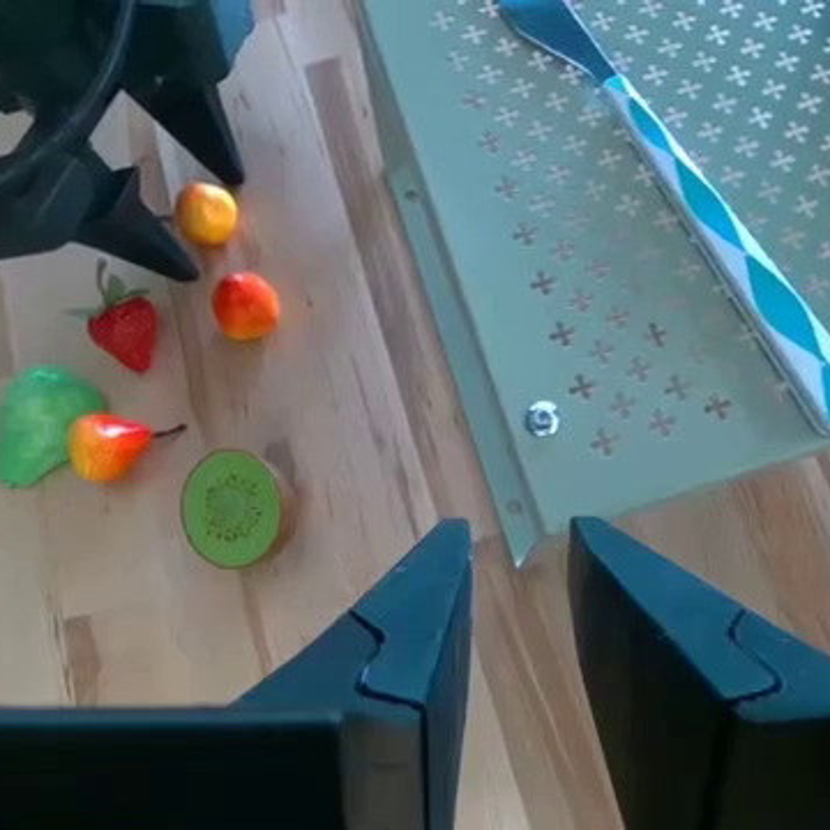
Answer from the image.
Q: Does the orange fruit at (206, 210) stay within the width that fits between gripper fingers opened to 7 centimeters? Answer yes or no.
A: Yes.
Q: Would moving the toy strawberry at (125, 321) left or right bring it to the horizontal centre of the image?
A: right
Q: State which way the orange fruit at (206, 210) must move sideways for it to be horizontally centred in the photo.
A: right
